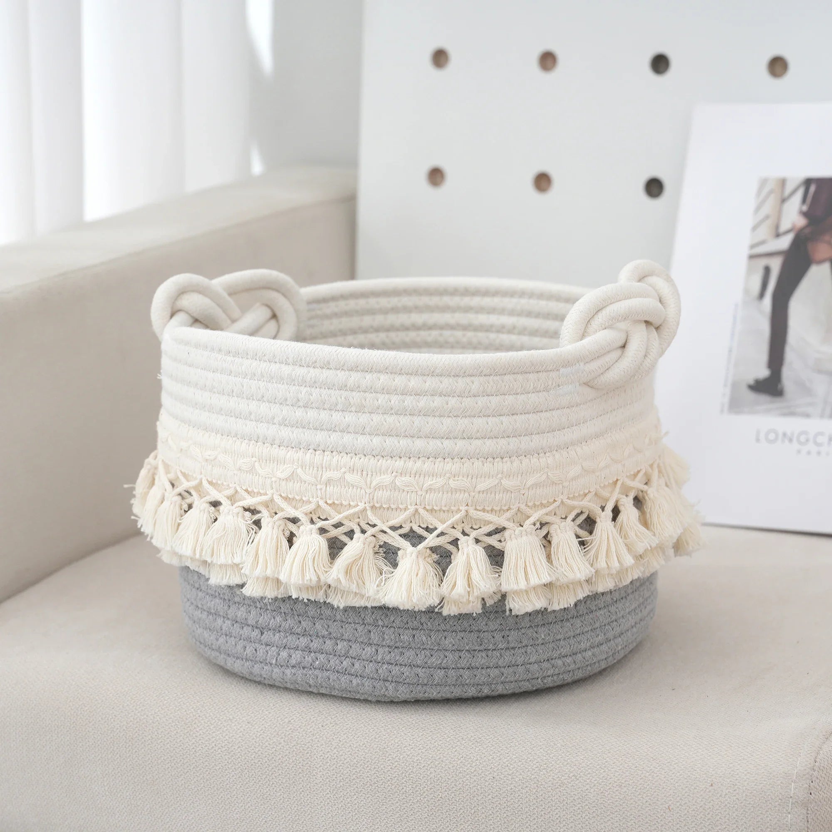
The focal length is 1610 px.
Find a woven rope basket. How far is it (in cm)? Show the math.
Pixel: (416, 476)
Opposite edges: (141, 472), (682, 481)
Span in pixels = sqrt((682 - 141)^2 + (481 - 472)^2) = 541 px
Real span ≈ 29.6 cm
Depth = focal length * real span / span in pixels = 1610 * 29.6 / 541 = 88.1 cm
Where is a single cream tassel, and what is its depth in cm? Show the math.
Pixel: (266, 559)
Opposite edges: (260, 595), (273, 516)
Span in pixels = sqrt((273 - 260)^2 + (595 - 516)^2) = 80 px
Real span ≈ 4.3 cm
Depth = focal length * real span / span in pixels = 1610 * 4.3 / 80 = 86.5 cm
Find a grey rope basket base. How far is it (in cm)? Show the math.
Pixel: (412, 643)
Opposite edges: (193, 640), (635, 643)
Span in pixels = sqrt((635 - 193)^2 + (643 - 640)^2) = 442 px
Real span ≈ 24.4 cm
Depth = focal length * real span / span in pixels = 1610 * 24.4 / 442 = 88.9 cm
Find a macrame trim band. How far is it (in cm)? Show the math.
Pixel: (420, 542)
Opposite edges: (149, 538), (699, 542)
Span in pixels = sqrt((699 - 149)^2 + (542 - 538)^2) = 550 px
Real span ≈ 29.7 cm
Depth = focal length * real span / span in pixels = 1610 * 29.7 / 550 = 86.9 cm
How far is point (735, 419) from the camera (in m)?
1.241
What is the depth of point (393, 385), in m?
0.848
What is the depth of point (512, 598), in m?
0.864
